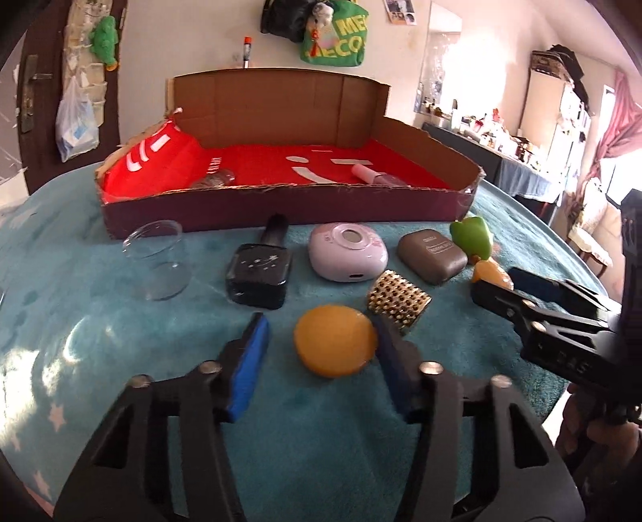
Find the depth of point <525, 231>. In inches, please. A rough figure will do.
About 11 in.
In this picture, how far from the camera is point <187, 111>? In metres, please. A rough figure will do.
About 0.31 m.
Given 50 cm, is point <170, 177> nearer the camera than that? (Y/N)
Y.
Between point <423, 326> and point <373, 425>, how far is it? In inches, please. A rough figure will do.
About 3 in.
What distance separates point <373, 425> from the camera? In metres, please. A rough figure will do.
About 0.09 m.
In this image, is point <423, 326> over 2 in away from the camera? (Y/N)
Y.
